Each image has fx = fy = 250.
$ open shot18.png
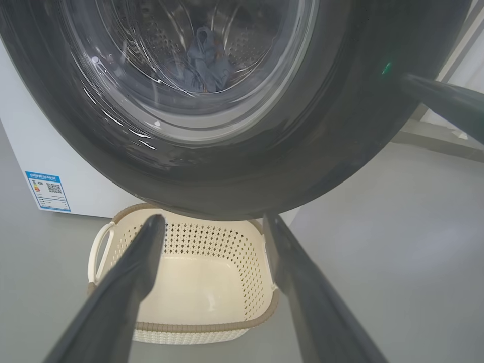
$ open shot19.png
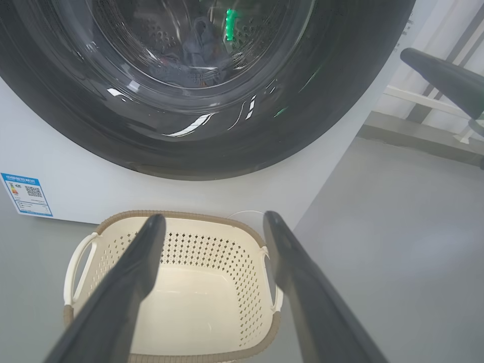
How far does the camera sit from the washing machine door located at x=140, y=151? 32.9 centimetres
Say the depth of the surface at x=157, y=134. 32.5 centimetres
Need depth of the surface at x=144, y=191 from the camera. 42.6 centimetres
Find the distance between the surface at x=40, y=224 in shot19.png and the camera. 46.7 centimetres
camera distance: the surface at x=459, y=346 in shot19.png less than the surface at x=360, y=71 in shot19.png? no
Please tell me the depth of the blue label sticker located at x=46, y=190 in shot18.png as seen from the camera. 45.3 centimetres
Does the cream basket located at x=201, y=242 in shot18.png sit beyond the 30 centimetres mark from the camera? yes
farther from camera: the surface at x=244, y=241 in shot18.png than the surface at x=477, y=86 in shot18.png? no
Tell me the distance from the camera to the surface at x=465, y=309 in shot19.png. 61.6 centimetres
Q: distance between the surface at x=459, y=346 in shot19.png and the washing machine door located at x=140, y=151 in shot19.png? 74.8 centimetres
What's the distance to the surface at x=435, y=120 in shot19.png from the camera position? 149.9 centimetres
